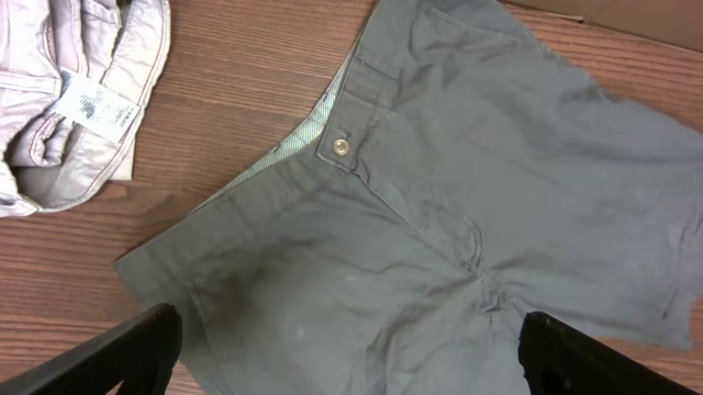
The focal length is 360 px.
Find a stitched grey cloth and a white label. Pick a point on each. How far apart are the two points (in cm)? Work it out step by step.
Stitched grey cloth: pixel (484, 201), depth ≈ 38.5 cm
White label: pixel (89, 103), depth ≈ 28.7 cm
Difference across the image ≈ 36.6 cm
Depth difference = 38.5 - 28.7 = 9.8 cm
Distance = sqrt(difference across the image^2 + depth difference^2) = sqrt(36.6^2 + 9.8^2) = 37.9 cm
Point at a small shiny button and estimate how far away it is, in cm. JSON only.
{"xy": [341, 144], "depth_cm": 35.5}
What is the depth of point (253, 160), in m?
0.34
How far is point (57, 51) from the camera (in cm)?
27.6
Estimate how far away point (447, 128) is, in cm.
37.6
